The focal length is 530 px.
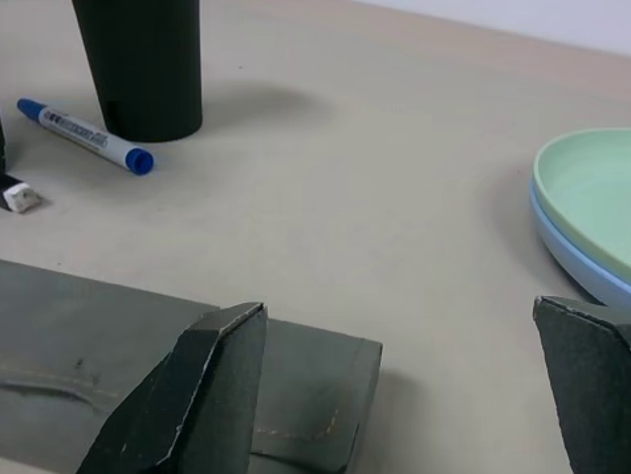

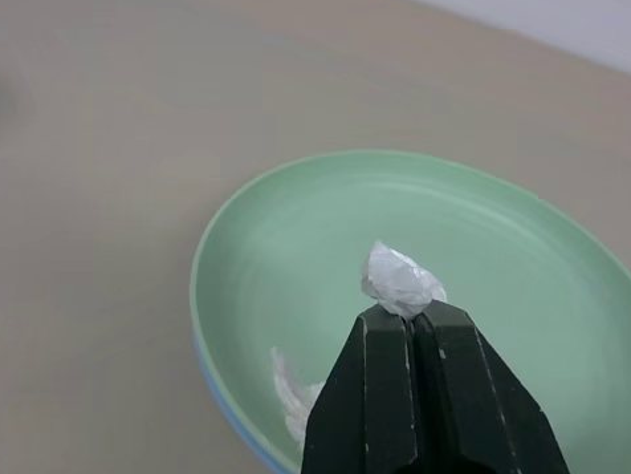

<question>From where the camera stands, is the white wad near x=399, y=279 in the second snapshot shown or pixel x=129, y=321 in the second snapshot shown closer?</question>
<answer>Should be the white wad near x=399, y=279 in the second snapshot shown.</answer>
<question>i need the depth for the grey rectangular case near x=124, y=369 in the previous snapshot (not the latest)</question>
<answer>Close to 14.2 centimetres.</answer>
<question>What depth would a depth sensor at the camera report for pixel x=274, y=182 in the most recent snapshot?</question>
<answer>Maybe 23.9 centimetres.</answer>
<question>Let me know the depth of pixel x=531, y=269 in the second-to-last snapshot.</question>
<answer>About 22.2 centimetres from the camera.</answer>
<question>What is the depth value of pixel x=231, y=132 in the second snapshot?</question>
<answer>30.8 centimetres.</answer>
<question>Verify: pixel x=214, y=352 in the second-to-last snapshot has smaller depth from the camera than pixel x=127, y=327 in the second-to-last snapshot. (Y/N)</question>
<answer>Y</answer>
